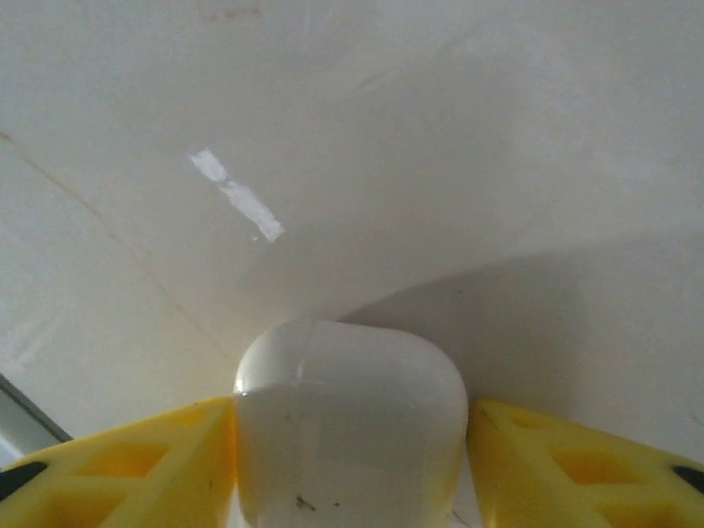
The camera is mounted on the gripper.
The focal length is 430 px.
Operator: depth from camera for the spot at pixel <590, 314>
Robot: 8 cm
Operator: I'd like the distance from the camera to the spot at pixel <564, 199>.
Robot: 8 cm
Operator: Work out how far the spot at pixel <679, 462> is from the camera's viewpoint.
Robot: 6 cm
